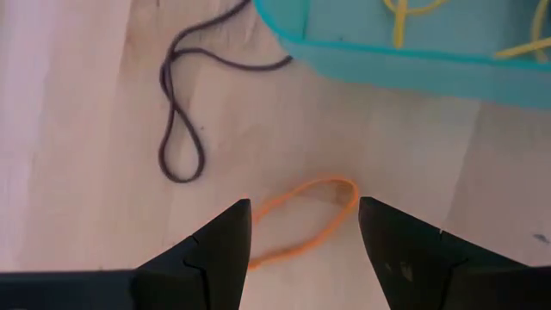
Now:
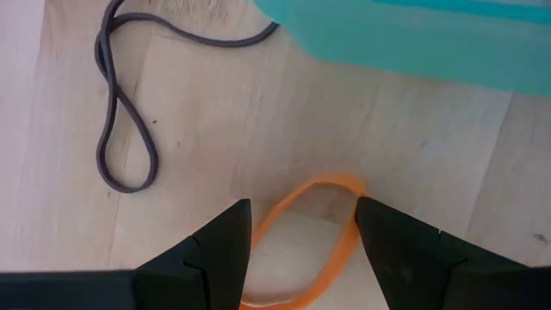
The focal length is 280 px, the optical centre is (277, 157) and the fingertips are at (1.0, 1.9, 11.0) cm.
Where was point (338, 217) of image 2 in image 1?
[341, 201]
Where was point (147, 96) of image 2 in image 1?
[197, 109]
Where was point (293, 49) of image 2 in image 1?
[308, 71]
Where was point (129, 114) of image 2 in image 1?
[183, 123]
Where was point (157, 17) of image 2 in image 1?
[205, 50]
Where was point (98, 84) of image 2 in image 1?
[160, 101]
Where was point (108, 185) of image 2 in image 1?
[166, 176]
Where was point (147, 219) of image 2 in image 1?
[195, 203]
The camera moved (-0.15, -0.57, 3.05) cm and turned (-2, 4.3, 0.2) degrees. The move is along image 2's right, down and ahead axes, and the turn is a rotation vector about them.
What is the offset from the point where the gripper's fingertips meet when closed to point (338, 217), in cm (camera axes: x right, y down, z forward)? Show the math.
Match in image 1: (341, 201)
Lens distortion: small
With the camera's turn undone = (341, 201) rotated by (2, -4.3, -0.2) degrees = (319, 190)
Disparity in y = 190 - 217 = -27 px
Pixels from centre = 190 - 157 = 33 px
Depth = (focal length * move down - pixels from centre * move ahead) / disparity = (280 * (-0.57) - 33 * 3.05) / (-27) = (-159.6 - 100.65) / (-27) = -260.25 / (-27) = 9.6 cm
Right of the camera = (x - centre x) * depth / focal length = (338 - 277) * 9.6 / 280 = 2.1 cm
Down from the camera = (y - centre y) * depth / focal length = (217 - 157) * 9.6 / 280 = 2.1 cm
Offset = (right, down, depth) - fingertips = (2.1, 2.1, 9.6) - (1.0, 1.9, 11.0) = (1.1, 0.2, -1.4) cm
If I closed now, would that point be between the fingertips? yes
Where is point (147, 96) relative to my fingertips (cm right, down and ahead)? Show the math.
Match in image 1: (197, 109)
Lens distortion: small
With the camera's turn undone = (197, 109) rotated by (2, -4.3, -0.2) degrees = (173, 98)
Disparity in x = 173 - 147 = 26 px
Pixels from centre = 173 - 277 = -104 px
Depth = (focal length * move right - pixels from centre * move ahead) / disparity = (280 * (-0.15) - (-104) * 3.05) / 26 = (-42 - (-317.2)) / 26 = 275.2 / 26 = 10.6 cm
Right of the camera = (x - centre x) * depth / focal length = (147 - 277) * 10.6 / 280 = -4.9 cm
Down from the camera = (y - centre y) * depth / focal length = (96 - 157) * 10.6 / 280 = -2.3 cm
Offset = (right, down, depth) - fingertips = (-4.9, -2.3, 10.6) - (1.0, 1.9, 11.0) = (-5.9, -4.2, -0.4) cm
If I closed now, would that point be between the fingertips? no
